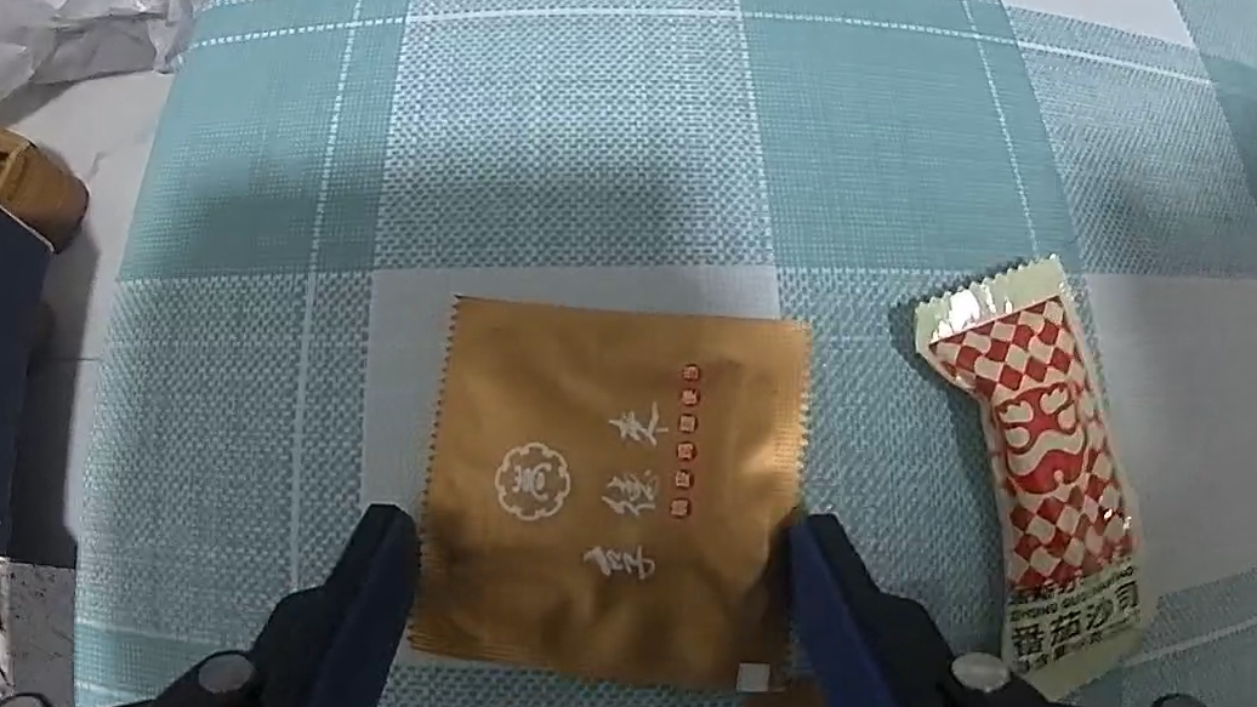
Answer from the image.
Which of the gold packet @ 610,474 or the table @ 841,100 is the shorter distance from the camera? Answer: The gold packet.
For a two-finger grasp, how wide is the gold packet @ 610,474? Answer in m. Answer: 0.06 meters.
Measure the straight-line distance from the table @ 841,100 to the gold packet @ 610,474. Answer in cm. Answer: 9 centimeters.
